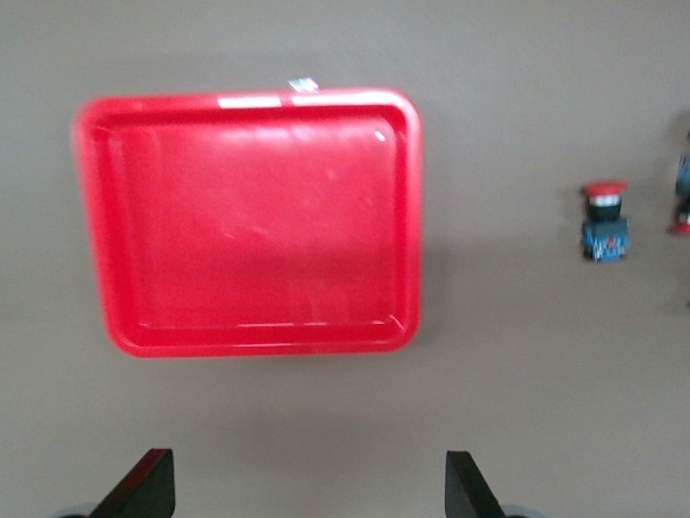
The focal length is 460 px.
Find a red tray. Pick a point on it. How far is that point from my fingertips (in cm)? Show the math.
Where the fingertips would meet: at (311, 460), depth ~ 16.4 cm
Red tray: at (256, 218), depth ~ 48.5 cm
Ahead = object depth - fingertip depth = 48.5 - 16.4 = 32.1 cm
Right of the fingertips ~ -7.8 cm
Down from the fingertips ~ -13.3 cm
Straight-line distance = sqrt(ahead**2 + right**2 + down**2) = sqrt(32.1**2 + (-7.8)**2 + (-13.3)**2) = 35.6 cm
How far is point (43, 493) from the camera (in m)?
0.572
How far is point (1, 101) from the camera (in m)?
0.458
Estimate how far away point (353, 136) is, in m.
0.465
